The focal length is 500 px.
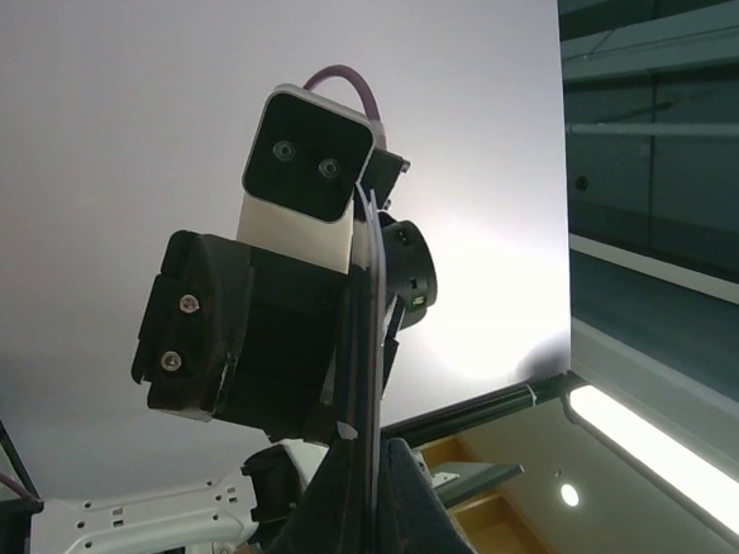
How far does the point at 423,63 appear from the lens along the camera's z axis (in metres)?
0.717

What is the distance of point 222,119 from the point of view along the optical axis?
2.164 ft

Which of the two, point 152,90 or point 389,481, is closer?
point 389,481

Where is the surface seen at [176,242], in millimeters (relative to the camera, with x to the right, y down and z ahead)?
(-74, -13, 188)

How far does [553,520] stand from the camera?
3291 millimetres

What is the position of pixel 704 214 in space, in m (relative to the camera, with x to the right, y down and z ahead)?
(1.789, -0.334, 2.664)

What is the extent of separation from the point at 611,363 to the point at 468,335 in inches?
85.57

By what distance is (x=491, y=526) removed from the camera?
3.990 meters

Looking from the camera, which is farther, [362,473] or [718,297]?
[718,297]

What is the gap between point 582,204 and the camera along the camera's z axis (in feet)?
11.586

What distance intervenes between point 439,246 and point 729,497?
0.495 m

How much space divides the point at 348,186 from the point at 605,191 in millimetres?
3538

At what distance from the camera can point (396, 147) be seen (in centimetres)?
73.9

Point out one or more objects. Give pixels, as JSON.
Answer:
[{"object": "card", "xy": [371, 350]}]

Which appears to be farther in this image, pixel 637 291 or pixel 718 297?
pixel 637 291

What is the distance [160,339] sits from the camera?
0.185 meters

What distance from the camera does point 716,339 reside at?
2401 mm

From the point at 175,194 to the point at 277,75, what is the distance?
211mm
